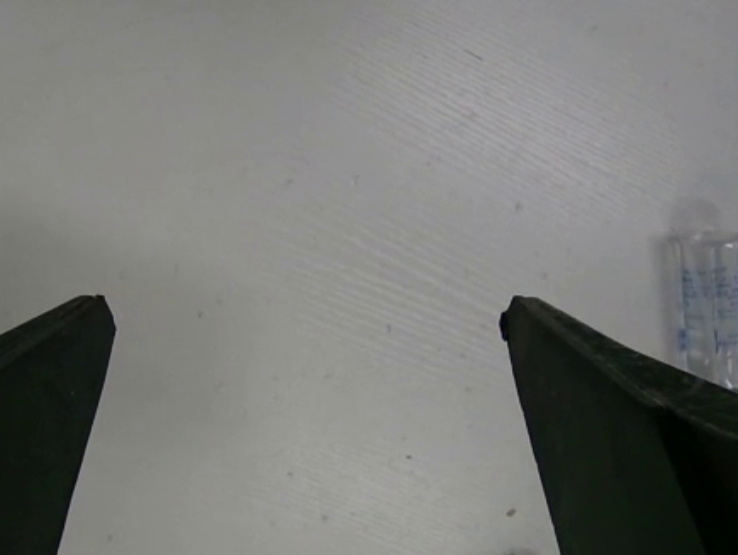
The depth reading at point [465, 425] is 37.3cm.
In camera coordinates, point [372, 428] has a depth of 36.3cm.
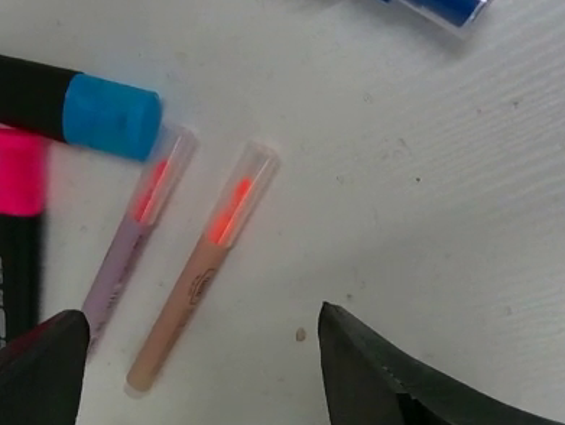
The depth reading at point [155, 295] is 22.7cm.
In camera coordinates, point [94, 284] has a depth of 23.0cm.
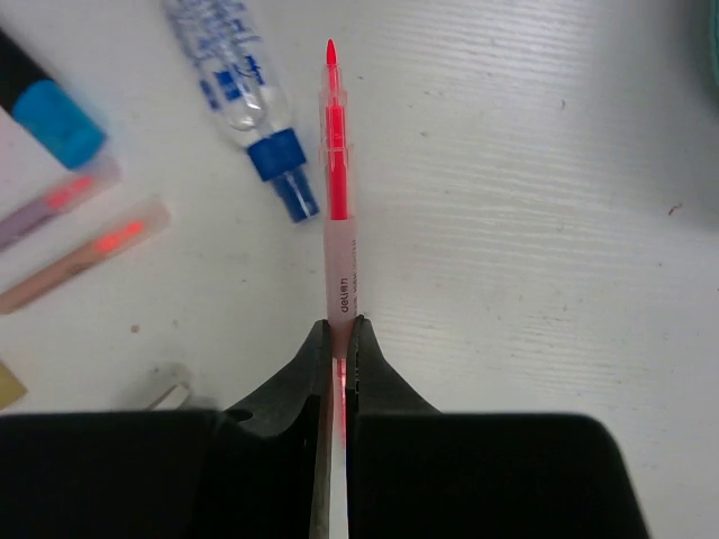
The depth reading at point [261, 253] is 22.3cm.
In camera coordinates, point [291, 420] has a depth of 6.9cm.
